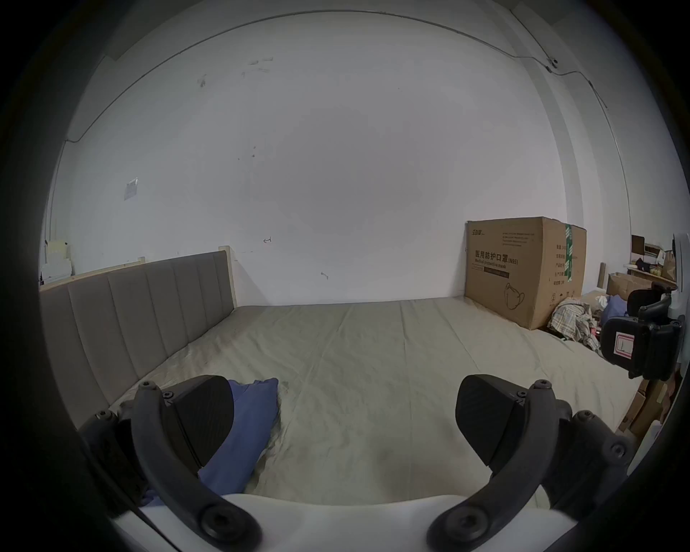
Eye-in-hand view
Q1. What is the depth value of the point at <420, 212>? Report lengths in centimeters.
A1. 114.6 cm

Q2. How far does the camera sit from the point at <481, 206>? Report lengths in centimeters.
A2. 113.7 cm

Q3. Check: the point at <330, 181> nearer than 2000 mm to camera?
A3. yep

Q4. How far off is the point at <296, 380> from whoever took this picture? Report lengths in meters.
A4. 0.511 m

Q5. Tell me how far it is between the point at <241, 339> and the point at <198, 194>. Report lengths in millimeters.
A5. 1041 mm

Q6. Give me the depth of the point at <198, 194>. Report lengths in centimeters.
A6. 107.1 cm

